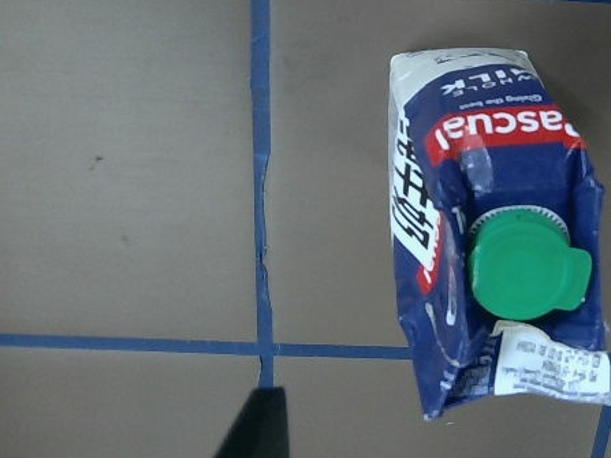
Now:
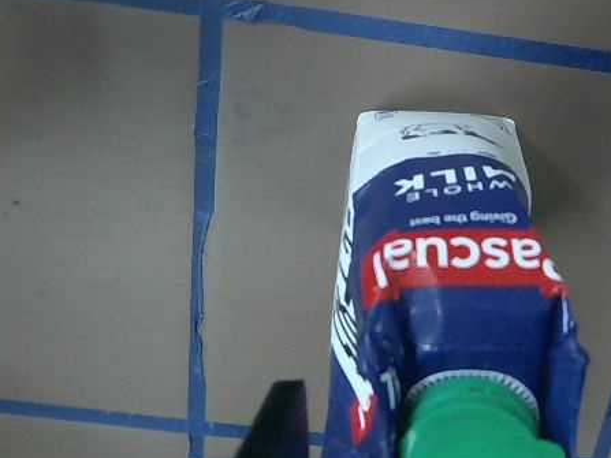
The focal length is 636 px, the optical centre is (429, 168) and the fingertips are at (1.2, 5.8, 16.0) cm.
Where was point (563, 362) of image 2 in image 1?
[585, 194]
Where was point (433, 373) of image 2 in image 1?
[488, 210]
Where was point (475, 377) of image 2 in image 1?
[520, 210]
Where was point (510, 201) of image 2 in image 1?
[535, 87]
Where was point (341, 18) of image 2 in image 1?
out of view
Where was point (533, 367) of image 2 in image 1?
[563, 200]
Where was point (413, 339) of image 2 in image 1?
[471, 186]
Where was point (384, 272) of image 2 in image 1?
[446, 140]
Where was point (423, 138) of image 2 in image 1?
[455, 60]
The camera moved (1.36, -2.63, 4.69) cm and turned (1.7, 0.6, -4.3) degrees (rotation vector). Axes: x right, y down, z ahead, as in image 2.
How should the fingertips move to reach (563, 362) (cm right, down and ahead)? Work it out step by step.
In image 1: (585, 194)
Lens distortion: small
Without the rotation = (585, 194) rotated by (-1.7, -0.6, 4.3) degrees = (575, 224)
Disparity in y = 224 - 362 = -138 px
Pixels from centre = 224 - 168 = 56 px
Depth = (focal length * move down - pixels from centre * move ahead) / disparity = (636 * (-2.63) - 56 * 4.69) / (-138) = (-1672.68 - 262.64) / (-138) = -1935.32 / (-138) = 14.0 cm
Right of the camera = (x - centre x) * depth / focal length = (563 - 429) * 14.0 / 636 = 2.9 cm
Down from the camera = (y - centre y) * depth / focal length = (362 - 168) * 14.0 / 636 = 4.3 cm
Offset = (right, down, depth) - fingertips = (2.9, 4.3, 14.0) - (1.2, 5.8, 16.0) = (1.7, -1.5, -2.0) cm
If I closed now, would that point be between the fingertips? maybe
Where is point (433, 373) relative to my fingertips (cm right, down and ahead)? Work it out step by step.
In image 1: (488, 210)
Lens distortion: small
Without the rotation = (488, 210) rotated by (-1.7, -0.6, 4.3) degrees = (477, 233)
Disparity in y = 233 - 373 = -140 px
Pixels from centre = 233 - 168 = 65 px
Depth = (focal length * move down - pixels from centre * move ahead) / disparity = (636 * (-2.63) - 65 * 4.69) / (-140) = (-1672.68 - 304.85) / (-140) = -1977.53 / (-140) = 14.1 cm
Right of the camera = (x - centre x) * depth / focal length = (433 - 429) * 14.1 / 636 = 0.1 cm
Down from the camera = (y - centre y) * depth / focal length = (373 - 168) * 14.1 / 636 = 4.5 cm
Offset = (right, down, depth) - fingertips = (0.1, 4.5, 14.1) - (1.2, 5.8, 16.0) = (-1.1, -1.3, -1.9) cm
If I closed now, would that point be between the fingertips? maybe
